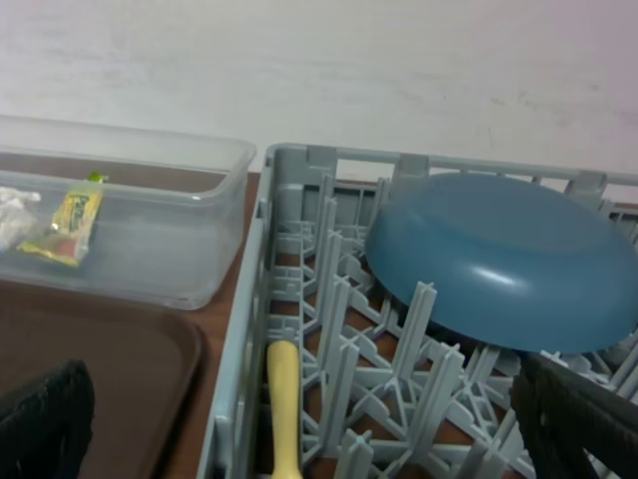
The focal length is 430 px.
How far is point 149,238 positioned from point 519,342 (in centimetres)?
25.8

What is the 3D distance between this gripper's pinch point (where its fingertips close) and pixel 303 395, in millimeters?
203

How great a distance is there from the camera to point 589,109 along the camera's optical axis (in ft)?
1.943

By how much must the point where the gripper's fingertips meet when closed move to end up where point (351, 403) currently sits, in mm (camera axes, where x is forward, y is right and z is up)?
(187, 26, -72)

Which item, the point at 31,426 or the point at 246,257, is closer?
the point at 31,426

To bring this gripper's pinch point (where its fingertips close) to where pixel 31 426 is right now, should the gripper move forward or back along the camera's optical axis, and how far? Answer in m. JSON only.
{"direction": "back", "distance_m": 0.023}

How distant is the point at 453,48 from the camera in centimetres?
54.3

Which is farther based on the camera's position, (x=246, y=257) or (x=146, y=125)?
(x=146, y=125)

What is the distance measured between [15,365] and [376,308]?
0.902ft

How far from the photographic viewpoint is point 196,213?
0.993 feet

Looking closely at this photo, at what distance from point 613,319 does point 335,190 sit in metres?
0.277

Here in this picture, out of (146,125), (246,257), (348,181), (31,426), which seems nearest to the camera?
(31,426)

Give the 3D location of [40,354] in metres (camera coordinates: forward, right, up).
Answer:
(0.294, -0.198, -0.082)

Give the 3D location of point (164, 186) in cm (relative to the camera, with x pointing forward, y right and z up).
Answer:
(42.4, -15.6, 5.3)

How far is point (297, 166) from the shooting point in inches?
17.64

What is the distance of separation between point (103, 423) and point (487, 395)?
0.825 ft

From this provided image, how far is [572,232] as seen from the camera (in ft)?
1.030

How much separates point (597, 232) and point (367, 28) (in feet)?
1.163

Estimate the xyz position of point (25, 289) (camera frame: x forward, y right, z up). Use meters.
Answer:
(0.344, -0.244, -0.042)

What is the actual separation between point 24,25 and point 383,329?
0.548 metres

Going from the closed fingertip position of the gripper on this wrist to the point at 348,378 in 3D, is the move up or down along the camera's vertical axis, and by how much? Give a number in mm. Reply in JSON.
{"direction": "down", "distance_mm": 38}

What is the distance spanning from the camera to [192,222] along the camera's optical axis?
30.6 cm

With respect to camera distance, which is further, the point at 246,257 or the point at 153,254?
the point at 153,254

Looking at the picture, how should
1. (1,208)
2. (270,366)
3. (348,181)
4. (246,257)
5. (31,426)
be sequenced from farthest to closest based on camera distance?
(348,181)
(1,208)
(270,366)
(246,257)
(31,426)

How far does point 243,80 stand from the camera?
547 mm

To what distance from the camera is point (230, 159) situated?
16.26 inches

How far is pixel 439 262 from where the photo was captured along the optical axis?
291 mm
